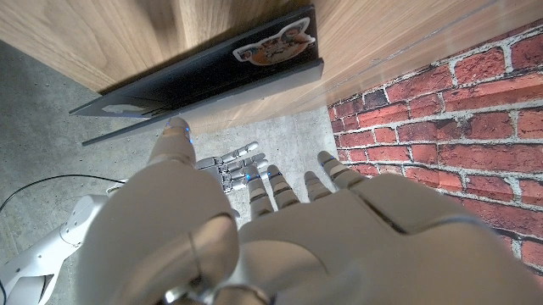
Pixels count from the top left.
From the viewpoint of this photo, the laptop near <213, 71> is 0.210 meters away.
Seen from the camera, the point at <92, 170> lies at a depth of 0.766 meters.
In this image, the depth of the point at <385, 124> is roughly 0.715 meters.
